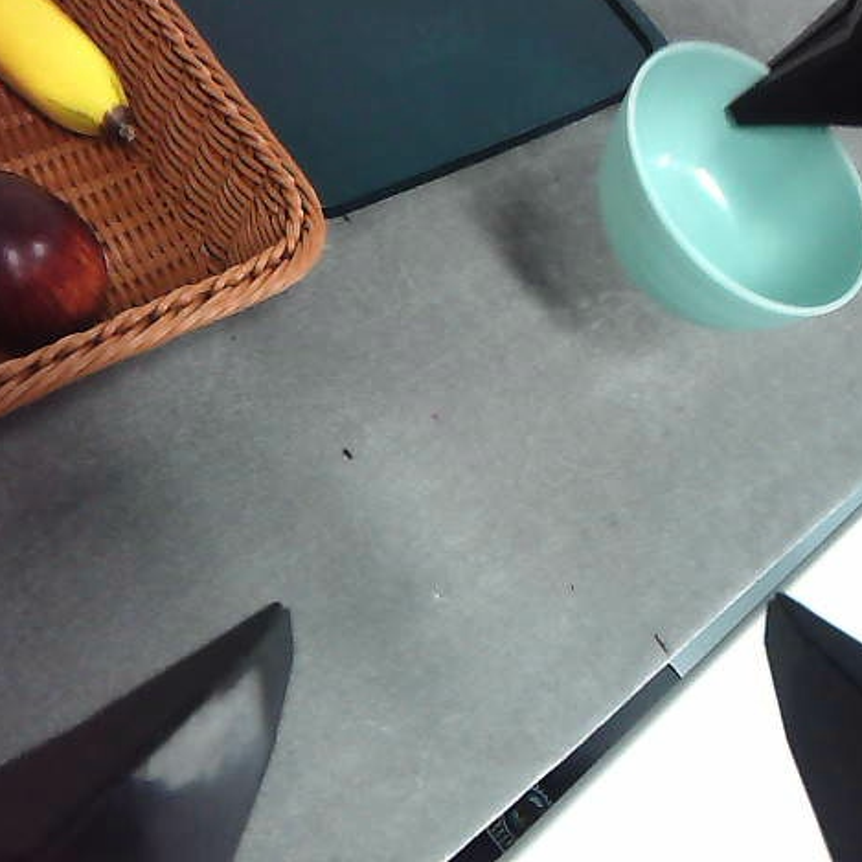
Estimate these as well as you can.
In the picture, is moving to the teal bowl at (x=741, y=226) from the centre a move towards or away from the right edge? towards
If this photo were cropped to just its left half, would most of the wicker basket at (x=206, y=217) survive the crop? yes
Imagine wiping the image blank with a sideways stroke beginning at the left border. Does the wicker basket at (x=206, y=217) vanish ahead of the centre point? yes
